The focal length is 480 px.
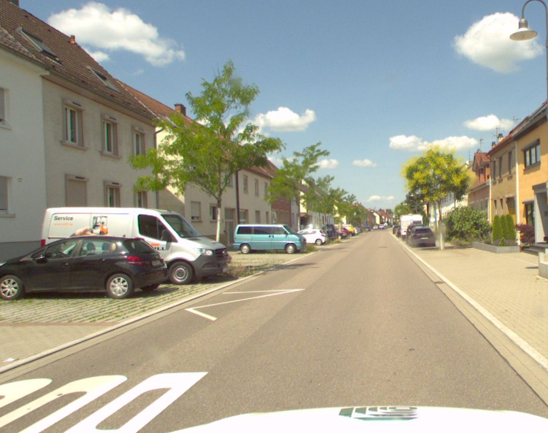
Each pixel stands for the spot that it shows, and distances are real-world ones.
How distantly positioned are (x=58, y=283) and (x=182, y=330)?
5.29 m

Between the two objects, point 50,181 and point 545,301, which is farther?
point 50,181

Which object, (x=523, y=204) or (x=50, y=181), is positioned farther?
(x=523, y=204)

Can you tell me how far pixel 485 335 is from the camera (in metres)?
6.25

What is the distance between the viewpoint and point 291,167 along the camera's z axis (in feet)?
111

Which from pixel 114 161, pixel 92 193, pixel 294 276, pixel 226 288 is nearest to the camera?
pixel 226 288

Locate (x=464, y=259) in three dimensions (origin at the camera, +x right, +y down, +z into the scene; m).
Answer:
(8.16, 1.81, 19.22)

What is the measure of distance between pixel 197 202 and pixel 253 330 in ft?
86.2

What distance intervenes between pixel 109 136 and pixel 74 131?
255 cm

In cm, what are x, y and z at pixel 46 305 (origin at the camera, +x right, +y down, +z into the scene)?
(-504, 205, 1233)

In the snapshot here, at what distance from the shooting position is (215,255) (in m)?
14.9

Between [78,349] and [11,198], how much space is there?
11995mm

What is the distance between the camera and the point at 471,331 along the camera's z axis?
6.44 m

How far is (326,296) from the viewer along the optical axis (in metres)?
10.9

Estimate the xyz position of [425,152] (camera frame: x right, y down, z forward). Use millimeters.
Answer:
(9083, -3711, 27255)

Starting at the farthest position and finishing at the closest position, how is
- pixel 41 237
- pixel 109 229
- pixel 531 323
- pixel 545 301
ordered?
pixel 41 237 > pixel 109 229 > pixel 545 301 > pixel 531 323

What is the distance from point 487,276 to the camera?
42.0 ft

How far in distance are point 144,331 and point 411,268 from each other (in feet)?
36.7

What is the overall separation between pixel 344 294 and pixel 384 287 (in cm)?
151

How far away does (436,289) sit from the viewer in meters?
10.9

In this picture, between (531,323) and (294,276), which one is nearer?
(531,323)

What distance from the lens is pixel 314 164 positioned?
3300 cm

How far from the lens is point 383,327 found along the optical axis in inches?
287
